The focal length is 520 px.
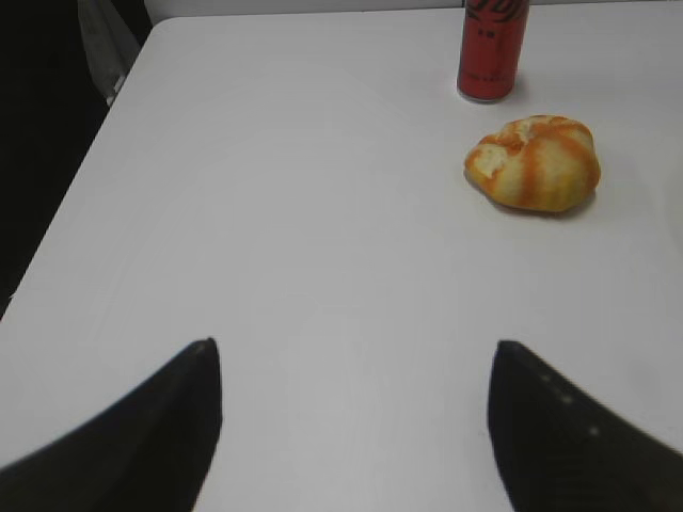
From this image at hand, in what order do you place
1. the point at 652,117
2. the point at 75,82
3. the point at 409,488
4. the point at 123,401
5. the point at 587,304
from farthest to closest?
1. the point at 75,82
2. the point at 652,117
3. the point at 587,304
4. the point at 409,488
5. the point at 123,401

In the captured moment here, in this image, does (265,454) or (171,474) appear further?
(265,454)

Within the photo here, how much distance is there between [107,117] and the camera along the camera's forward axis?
538mm

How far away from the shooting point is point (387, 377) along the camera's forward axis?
0.341 meters

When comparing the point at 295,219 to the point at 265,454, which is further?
the point at 295,219

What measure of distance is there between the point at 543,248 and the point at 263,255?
0.215 metres

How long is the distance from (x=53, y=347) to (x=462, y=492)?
0.288 metres

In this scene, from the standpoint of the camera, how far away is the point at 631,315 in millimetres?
358

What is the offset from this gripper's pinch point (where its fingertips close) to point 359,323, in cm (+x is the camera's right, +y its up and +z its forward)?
(1.0, -2.8, 24.7)

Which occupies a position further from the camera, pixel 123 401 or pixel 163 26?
pixel 163 26

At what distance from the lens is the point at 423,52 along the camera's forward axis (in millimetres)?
570

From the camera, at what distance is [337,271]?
1.302 ft

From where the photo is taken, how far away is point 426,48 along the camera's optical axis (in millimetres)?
574

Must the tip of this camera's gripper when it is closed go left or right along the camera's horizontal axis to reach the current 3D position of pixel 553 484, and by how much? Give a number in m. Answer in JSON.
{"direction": "right", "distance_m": 0.033}

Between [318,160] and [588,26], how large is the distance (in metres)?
0.348

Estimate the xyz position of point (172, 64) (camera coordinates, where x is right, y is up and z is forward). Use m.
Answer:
(-0.190, 0.195, 0.592)

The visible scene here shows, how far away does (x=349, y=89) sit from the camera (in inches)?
21.24

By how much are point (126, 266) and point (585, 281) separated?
0.345 metres

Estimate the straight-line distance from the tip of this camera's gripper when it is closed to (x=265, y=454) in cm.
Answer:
22.4

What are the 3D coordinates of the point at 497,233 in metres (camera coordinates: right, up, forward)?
(0.122, 0.004, 0.410)

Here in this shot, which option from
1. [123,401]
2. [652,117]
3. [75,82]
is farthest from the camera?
[75,82]

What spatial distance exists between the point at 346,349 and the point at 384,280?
0.205 feet

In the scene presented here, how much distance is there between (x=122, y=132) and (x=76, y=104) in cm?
13.2

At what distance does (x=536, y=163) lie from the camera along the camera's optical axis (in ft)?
1.303

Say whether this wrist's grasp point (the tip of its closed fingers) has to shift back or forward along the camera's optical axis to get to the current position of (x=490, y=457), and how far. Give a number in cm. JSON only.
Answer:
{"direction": "forward", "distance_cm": 18.6}

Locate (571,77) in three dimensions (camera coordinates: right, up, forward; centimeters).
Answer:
(22.8, 16.0, 52.5)

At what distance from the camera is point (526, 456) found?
98 mm
